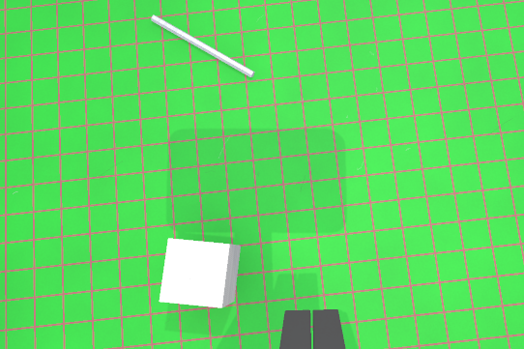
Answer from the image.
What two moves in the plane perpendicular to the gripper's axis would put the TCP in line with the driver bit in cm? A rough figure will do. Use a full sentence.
In the wrist camera view, aligning the jaws with the driver bit takes a move of 5 centimetres to the left and 7 centimetres up.
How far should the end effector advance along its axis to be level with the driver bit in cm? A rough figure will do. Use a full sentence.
The forward distance from the fingertips along the gripper's pointing direction to the driver bit is 13 centimetres.
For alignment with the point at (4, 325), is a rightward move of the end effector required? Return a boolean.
false
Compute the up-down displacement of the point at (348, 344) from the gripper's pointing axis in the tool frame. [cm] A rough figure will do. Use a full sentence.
In the gripper frame, the vertical correction needed to align with the point at (348, 344) is 5 centimetres down.
